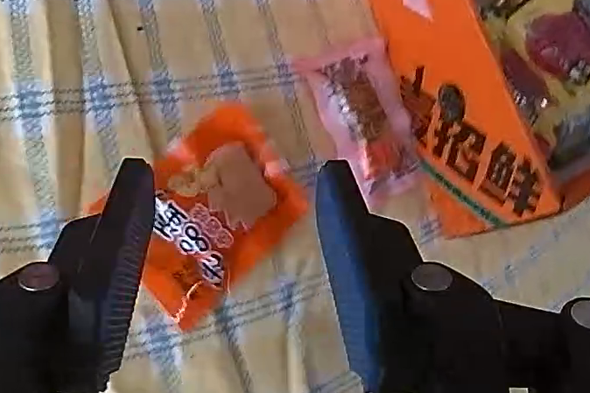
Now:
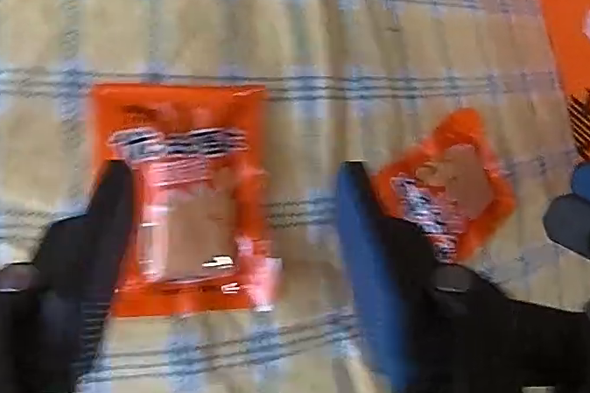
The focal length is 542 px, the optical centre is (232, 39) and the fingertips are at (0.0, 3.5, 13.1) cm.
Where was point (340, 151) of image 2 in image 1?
[69, 168]
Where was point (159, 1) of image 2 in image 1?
out of view
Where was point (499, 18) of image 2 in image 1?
out of view
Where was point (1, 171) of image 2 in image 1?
out of view
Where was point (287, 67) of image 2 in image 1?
[9, 85]
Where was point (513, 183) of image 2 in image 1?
[304, 185]
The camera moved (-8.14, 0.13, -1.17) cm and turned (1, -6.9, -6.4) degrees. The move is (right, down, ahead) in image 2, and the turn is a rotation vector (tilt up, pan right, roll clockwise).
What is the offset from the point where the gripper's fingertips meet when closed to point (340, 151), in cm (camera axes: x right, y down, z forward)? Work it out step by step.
Same point in image 1: (69, 168)
Lens distortion: small
Without the rotation = (69, 168) rotated by (-1, 6.9, 6.4) degrees = (124, 159)
Parallax in x = 124 - 340 = -216 px
Pixels from centre = 124 - 232 = -108 px
Depth = (focal length × move right - pixels from centre × move ahead) / parallax = (542 × (-8.14) - (-108) × (-1.17)) / (-216) = (-4411.88 - 126.36) / (-216) = -4538.24 / (-216) = 21.0 cm
Right of the camera ≈ 4.3 cm
Down from the camera ≈ 4.5 cm
Offset = (right, down, depth) - fingertips = (4.3, 4.5, 21.0) - (0.0, 3.5, 13.1) = (4.3, 1.0, 7.9) cm
If I closed now, would that point be between the fingertips? no
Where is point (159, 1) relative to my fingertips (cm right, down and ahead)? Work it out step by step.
Same point in image 1: out of view, so can't triangulate
Estimated depth ≈ 19.8 cm
Right of the camera = (x - centre x) × depth / focal length = (159 - 232) × 19.8 / 542 = -2.7 cm
Down from the camera = (y - centre y) × depth / focal length = (1 - 39) × 19.8 / 542 = -1.4 cm
Offset = (right, down, depth) - fingertips = (-2.7, -1.4, 19.8) - (0.0, 3.5, 13.1) = (-2.7, -4.9, 6.7) cm
If I closed now, would that point be between the fingertips? no
